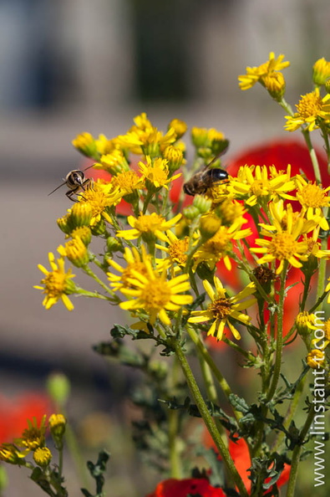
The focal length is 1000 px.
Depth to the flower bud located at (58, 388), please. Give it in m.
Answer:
approximately 0.343 m
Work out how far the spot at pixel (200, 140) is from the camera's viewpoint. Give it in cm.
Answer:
approximately 28.5 cm
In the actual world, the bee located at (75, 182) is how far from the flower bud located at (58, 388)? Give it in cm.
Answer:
approximately 8.9 cm
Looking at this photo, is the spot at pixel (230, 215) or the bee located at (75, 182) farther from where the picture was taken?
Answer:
the bee located at (75, 182)
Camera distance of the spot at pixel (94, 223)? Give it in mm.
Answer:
approximately 226 mm
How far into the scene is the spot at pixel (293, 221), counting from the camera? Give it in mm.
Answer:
approximately 209 mm
